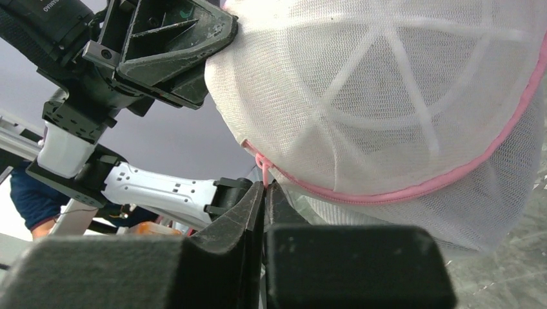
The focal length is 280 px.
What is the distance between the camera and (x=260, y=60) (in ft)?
0.42

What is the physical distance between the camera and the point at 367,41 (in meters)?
0.11

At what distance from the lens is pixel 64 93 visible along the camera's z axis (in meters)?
0.27

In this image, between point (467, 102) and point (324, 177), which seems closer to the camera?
point (467, 102)

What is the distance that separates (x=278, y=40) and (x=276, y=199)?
0.07 m

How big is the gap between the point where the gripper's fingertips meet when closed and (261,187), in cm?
1.8

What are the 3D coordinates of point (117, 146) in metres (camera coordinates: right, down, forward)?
(-0.403, -0.017, 0.694)

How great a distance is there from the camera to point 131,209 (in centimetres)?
125.7

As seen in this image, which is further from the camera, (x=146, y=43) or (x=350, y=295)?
(x=146, y=43)

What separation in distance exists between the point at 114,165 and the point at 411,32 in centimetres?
51.5

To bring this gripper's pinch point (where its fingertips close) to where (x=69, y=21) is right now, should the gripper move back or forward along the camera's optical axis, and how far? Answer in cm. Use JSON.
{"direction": "forward", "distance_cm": 6.6}

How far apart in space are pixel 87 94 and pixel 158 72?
0.497 ft

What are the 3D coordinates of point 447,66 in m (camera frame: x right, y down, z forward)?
(0.065, -0.034, 0.107)

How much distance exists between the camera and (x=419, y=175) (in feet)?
0.39

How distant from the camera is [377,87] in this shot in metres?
0.11

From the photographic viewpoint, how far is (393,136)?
0.12 meters

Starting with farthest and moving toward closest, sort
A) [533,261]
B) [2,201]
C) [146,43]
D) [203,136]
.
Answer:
[2,201], [203,136], [533,261], [146,43]

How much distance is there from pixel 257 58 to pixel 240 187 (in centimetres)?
35.3

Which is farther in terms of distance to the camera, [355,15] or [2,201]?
[2,201]

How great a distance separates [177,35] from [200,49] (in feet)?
0.12

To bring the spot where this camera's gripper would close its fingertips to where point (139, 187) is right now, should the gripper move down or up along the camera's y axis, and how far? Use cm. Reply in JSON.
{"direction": "down", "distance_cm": 3.8}

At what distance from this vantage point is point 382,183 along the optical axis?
0.12 meters

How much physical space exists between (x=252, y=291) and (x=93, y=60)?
170 millimetres

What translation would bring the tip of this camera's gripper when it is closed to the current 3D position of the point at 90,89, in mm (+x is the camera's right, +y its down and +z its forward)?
(-170, -78, 110)

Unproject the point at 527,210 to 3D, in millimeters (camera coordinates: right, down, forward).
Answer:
(225, 51, 250)

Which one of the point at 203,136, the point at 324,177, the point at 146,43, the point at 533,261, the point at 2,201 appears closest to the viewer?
the point at 324,177

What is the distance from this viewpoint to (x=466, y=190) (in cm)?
12.5
